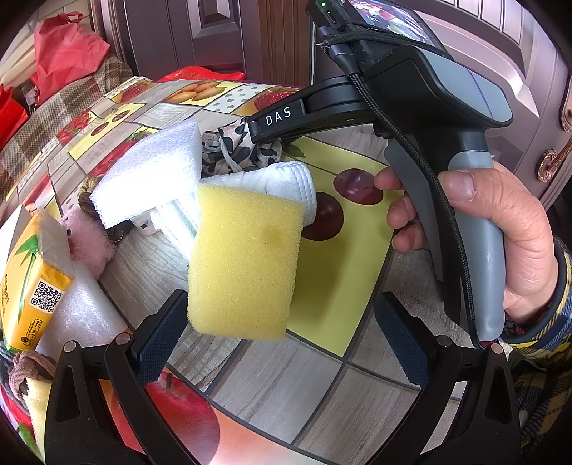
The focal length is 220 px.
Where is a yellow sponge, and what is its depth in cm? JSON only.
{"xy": [247, 243], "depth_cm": 8.0}
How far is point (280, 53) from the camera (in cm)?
34.6
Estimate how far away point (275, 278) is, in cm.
8.1
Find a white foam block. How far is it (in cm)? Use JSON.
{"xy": [159, 170], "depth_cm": 7.7}
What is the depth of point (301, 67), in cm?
35.7
